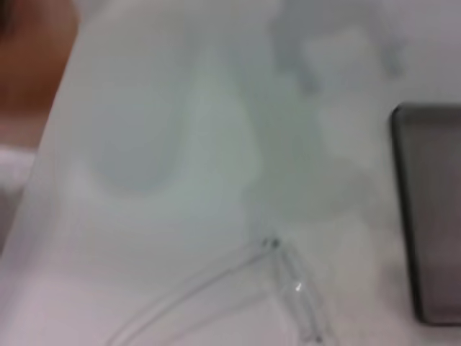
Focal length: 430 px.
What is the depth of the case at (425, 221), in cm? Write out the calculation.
Physical span ≈ 17.2 cm
Endpoints: (425, 104), (425, 324)
Span in the image = 324 - 104 = 220 px
Depth = focal length · physical span / span in the image = 430 · 17.2 / 220 = 33.6 cm
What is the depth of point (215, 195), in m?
0.333
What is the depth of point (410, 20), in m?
0.402
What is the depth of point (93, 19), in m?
0.390
